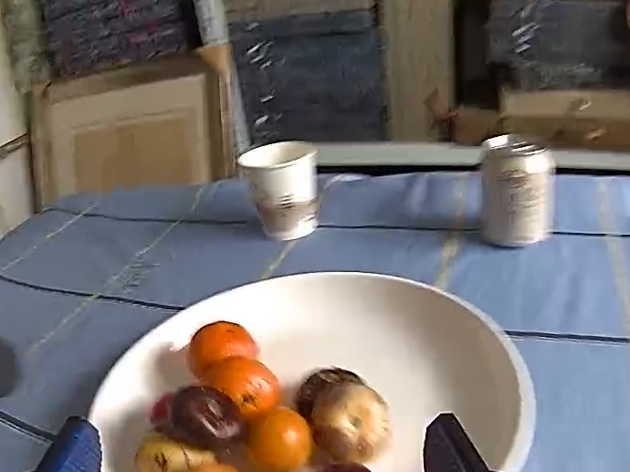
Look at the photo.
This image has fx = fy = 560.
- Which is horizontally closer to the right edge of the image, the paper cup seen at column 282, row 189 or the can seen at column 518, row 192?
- the can
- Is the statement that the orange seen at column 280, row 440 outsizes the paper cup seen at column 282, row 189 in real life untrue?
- yes
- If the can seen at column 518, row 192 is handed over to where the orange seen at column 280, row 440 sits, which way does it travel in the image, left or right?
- left
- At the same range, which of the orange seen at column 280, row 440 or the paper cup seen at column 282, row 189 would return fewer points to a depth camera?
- the orange
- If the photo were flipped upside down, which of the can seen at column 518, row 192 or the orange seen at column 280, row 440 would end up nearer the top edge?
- the orange
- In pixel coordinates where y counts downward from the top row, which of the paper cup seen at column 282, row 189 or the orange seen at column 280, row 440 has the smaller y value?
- the paper cup
